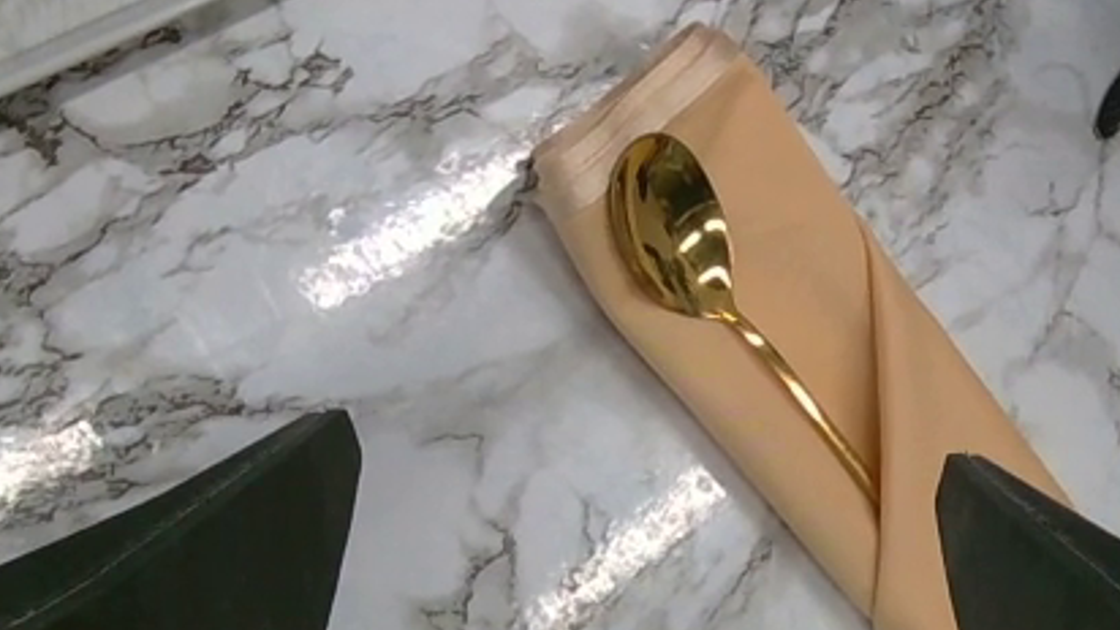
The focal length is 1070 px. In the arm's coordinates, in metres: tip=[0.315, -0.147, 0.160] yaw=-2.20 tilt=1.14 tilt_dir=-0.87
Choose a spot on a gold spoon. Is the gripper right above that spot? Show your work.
Gold spoon: at (667, 213)
Going straight down, the gripper lands at: (408, 520)
Offset right in the image ≈ 0.060 m
Offset up in the image ≈ 0.083 m
Image right, in the arm's axes = (cos(yaw), sin(yaw)) = (cos(-2.20), sin(-2.20)) = (-0.589, -0.808)
Image up, in the arm's axes = (-sin(yaw), cos(yaw)) = (0.808, -0.589)
Move = offset right × image right + offset up × image up = 0.060 × (-0.589, -0.808) + 0.083 × (0.808, -0.589) = (0.032, -0.097) m
New position = tip + move = (0.315, -0.147) + (0.032, -0.097) = (0.347, -0.244) m
Distance to move = √(0.032² + (-0.097)²) = 0.102 m
Lined up (within 0.02 m)? 0.102 ≥ 0.02, so no
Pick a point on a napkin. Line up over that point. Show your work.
Napkin: at (819, 286)
Going straight down, the gripper lands at: (408, 520)
Offset right in the image ≈ 0.118 m
Offset up in the image ≈ 0.072 m
Image right, in the arm's axes = (cos(yaw), sin(yaw)) = (cos(-2.20), sin(-2.20)) = (-0.589, -0.808)
Image up, in the arm's axes = (-sin(yaw), cos(yaw)) = (0.808, -0.589)
Move = offset right × image right + offset up × image up = 0.118 × (-0.589, -0.808) + 0.072 × (0.808, -0.589) = (-0.011, -0.138) m
New position = tip + move = (0.315, -0.147) + (-0.011, -0.138) = (0.304, -0.285) m
Distance to move = √((-0.011)² + (-0.138)²) = 0.138 m
Already lined up (within 0.02 m)? 0.138 ≥ 0.02, so no
